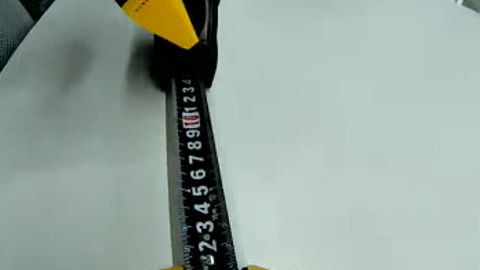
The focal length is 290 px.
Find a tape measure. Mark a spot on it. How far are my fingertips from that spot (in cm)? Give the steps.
Where the fingertips would meet: pixel (225, 256), depth ~ 12.5 cm
Tape measure: pixel (207, 244), depth ~ 11.8 cm
Ahead = object depth - fingertip depth = 11.8 - 12.5 = -0.7 cm
Right of the fingertips ~ -0.8 cm
Down from the fingertips ~ -1.0 cm
Total distance = sqrt(ahead**2 + right**2 + down**2) = sqrt((-0.7)**2 + (-0.8)**2 + (-1.0)**2) = 1.5 cm
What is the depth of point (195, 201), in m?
0.14
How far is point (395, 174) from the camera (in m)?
0.17
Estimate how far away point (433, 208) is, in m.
0.15
